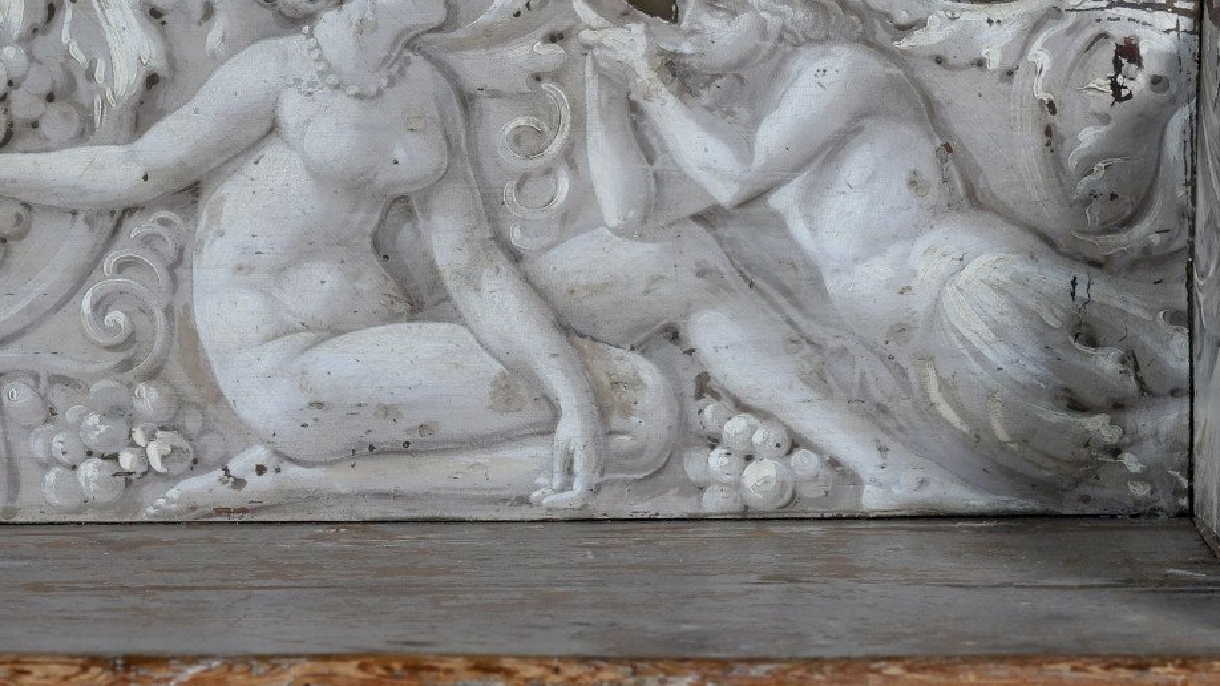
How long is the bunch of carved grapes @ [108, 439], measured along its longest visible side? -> 12 centimeters
